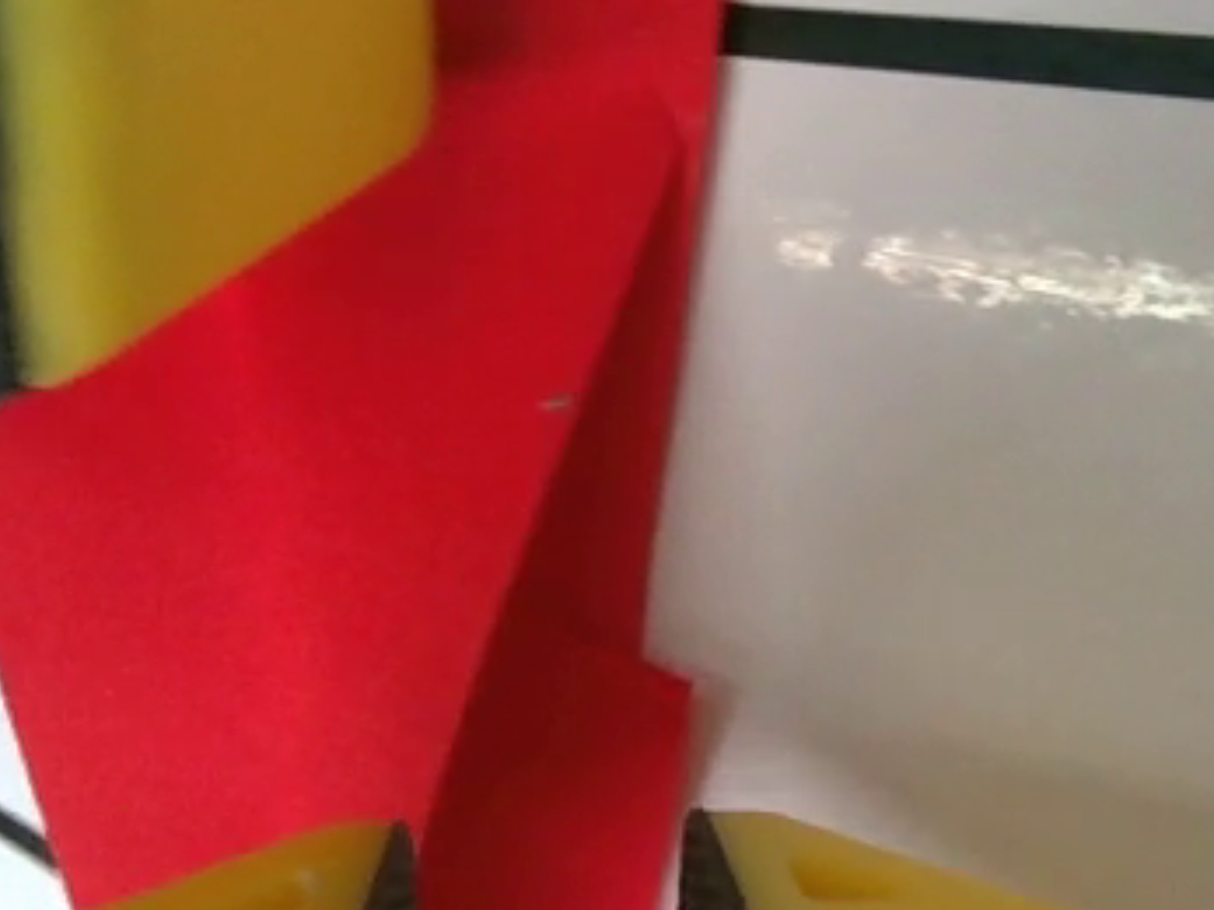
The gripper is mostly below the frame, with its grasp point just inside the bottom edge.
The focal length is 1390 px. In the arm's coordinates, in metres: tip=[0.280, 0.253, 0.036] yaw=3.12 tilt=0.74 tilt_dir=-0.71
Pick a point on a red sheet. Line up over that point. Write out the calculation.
Red sheet: at (306, 565)
Spot straight below the gripper: (701, 802)
Error right in the image ≈ -0.041 m
Error up in the image ≈ 0.017 m
Image right, in the arm's axes = (cos(yaw), sin(yaw)) = (cos(3.12), sin(3.12)) = (-1.000, 0.022)
Image up, in the arm's axes = (-sin(yaw), cos(yaw)) = (-0.022, -1.000)
Move = error right * image right + error up * image up = -0.041 * (-1.000, 0.022) + 0.017 * (-0.022, -1.000) = (0.041, -0.018) m
New position = tip + move = (0.280, 0.253) + (0.041, -0.018) = (0.321, 0.235) m
Distance to move = sqrt(0.041^2 + (-0.018)^2) = 0.045 m
Lined up already (within 0.02 m)? 0.045 >= 0.02, so no
